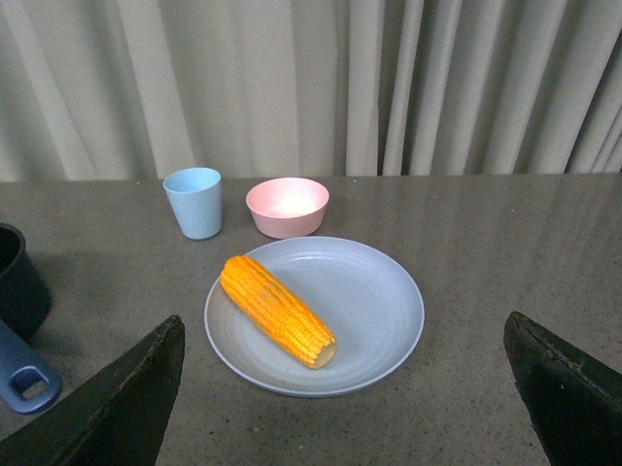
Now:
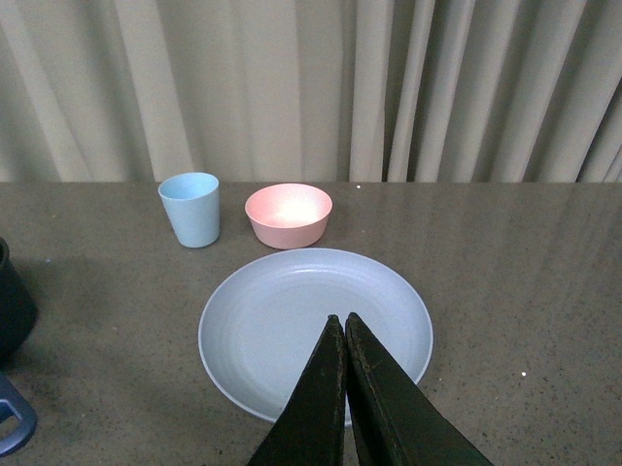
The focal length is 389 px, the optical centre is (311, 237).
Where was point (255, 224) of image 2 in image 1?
[255, 216]
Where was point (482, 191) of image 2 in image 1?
[474, 183]
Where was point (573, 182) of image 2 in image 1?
[562, 172]
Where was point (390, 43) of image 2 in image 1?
[382, 41]
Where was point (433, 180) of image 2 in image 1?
[427, 173]
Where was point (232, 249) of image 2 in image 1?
[234, 240]
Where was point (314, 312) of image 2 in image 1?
[313, 295]
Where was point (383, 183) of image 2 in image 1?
[378, 176]
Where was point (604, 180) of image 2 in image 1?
[592, 170]
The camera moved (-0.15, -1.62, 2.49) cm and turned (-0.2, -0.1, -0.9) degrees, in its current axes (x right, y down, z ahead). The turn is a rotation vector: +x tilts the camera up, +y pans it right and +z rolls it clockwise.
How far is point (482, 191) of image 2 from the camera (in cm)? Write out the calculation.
Same point in image 1: (474, 183)
Lens distortion: small
Without the rotation = (474, 183) rotated by (0.2, 0.1, 0.9) degrees = (476, 184)
Disparity in y = 184 - 191 = -7 px, too small to triangulate
Depth by eye ≈ 68.5 cm
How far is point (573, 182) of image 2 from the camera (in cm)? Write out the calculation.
Same point in image 1: (562, 172)
Lens distortion: small
Without the rotation = (562, 172) rotated by (0.2, 0.1, 0.9) degrees = (564, 174)
Disparity in x = 564 - 573 = -9 px, too small to triangulate
Depth by eye ≈ 70.4 cm
